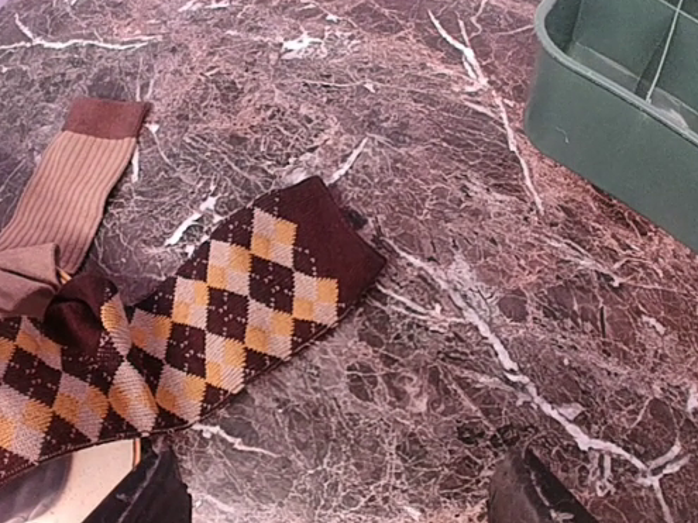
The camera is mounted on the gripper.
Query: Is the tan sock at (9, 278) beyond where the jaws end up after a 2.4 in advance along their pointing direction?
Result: Yes
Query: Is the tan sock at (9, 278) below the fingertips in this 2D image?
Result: No
